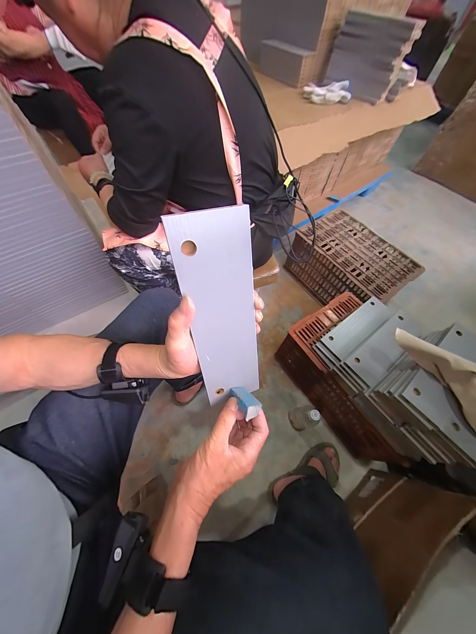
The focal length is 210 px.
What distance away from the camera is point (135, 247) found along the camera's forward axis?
1.757 feet

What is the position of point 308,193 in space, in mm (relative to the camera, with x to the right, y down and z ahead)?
(360, -634, 1083)

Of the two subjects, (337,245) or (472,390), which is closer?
(472,390)

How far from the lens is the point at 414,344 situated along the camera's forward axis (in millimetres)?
445

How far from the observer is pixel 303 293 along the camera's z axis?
1.037 meters

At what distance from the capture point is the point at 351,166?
3.597ft

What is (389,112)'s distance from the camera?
868 mm

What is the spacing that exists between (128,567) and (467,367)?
58.5 centimetres

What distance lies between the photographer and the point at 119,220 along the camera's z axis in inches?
19.37

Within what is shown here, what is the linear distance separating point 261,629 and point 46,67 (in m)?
1.897

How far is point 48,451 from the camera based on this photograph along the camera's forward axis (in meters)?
0.318

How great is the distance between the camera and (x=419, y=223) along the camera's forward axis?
4.153 ft

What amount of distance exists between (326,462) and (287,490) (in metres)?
0.184

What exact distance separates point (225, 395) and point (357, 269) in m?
0.733

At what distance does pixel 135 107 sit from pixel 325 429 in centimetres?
98.6

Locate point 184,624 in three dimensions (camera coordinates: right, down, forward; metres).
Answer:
(-0.061, 0.354, 0.243)

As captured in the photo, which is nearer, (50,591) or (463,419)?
(50,591)

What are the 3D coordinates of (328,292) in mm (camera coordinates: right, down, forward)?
(403, -109, 946)

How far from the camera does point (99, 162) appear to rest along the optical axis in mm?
599

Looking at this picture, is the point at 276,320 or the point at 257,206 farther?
the point at 276,320

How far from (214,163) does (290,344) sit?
549 mm

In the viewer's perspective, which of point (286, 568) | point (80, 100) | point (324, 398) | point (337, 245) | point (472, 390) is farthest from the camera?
point (80, 100)

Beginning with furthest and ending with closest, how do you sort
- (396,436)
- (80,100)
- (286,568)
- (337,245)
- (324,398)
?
(80,100), (337,245), (324,398), (396,436), (286,568)
